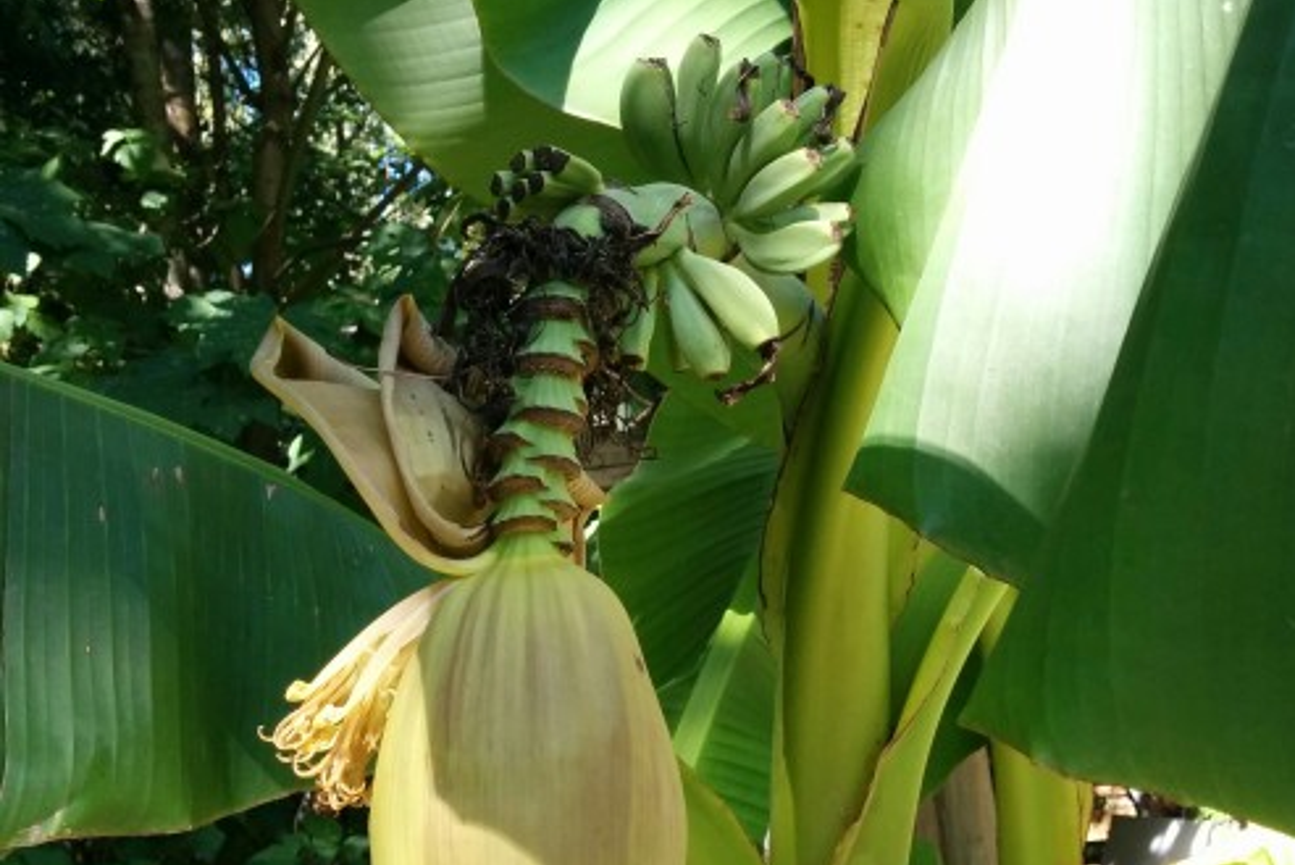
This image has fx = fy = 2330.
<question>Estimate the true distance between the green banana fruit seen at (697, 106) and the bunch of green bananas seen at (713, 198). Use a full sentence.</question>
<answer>The distance of the green banana fruit seen at (697, 106) from the bunch of green bananas seen at (713, 198) is about 5.4cm.</answer>
